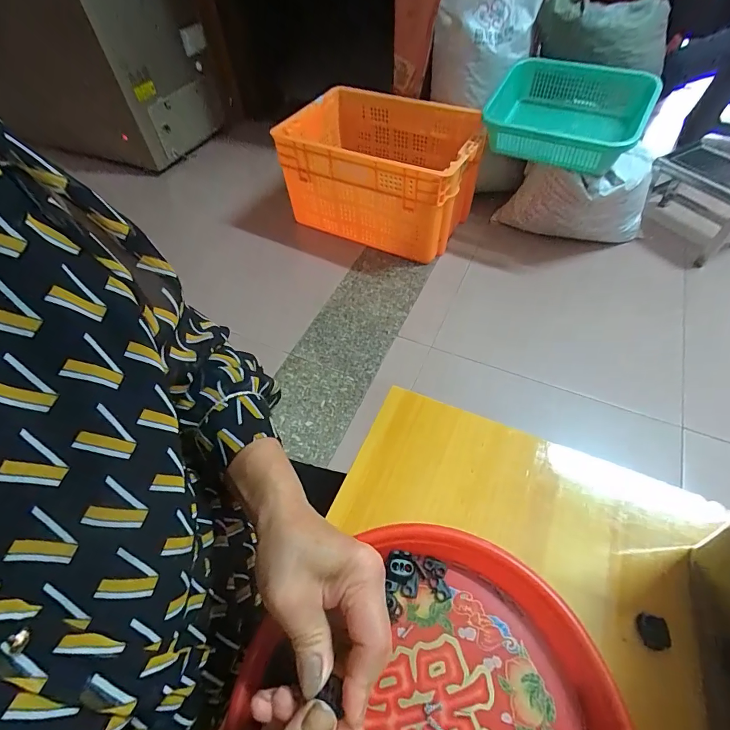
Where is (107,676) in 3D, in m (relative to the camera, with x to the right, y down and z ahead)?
(-0.115, 0.139, 0.176)

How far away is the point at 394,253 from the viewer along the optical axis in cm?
130.9

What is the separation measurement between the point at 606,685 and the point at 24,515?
0.335m

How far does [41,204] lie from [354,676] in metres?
0.280

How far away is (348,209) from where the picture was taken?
1247mm

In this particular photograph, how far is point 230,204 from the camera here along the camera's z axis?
1616 millimetres

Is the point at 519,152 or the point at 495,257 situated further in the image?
the point at 495,257

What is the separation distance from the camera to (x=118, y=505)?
0.190 metres

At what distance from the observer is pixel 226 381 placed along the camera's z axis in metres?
0.324

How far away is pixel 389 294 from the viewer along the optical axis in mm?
1233

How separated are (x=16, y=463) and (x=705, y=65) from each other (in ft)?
7.709

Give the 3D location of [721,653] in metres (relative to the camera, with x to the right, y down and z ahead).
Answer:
(0.233, 0.189, 0.258)

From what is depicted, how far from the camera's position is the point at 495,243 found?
1337 millimetres

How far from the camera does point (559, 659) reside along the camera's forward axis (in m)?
0.263

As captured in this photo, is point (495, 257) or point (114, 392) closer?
point (114, 392)

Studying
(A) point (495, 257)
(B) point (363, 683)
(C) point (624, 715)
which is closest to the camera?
(B) point (363, 683)

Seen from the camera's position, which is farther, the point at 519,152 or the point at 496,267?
the point at 496,267

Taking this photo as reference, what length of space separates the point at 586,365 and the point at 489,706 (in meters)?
1.315

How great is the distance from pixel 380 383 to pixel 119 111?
4.671 feet

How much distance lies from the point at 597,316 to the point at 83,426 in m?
1.427

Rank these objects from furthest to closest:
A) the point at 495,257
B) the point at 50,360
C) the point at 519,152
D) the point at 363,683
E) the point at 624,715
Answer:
the point at 495,257 → the point at 519,152 → the point at 624,715 → the point at 363,683 → the point at 50,360

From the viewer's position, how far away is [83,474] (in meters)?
0.185

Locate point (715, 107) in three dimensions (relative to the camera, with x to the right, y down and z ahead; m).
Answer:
(1.519, -1.117, 1.703)
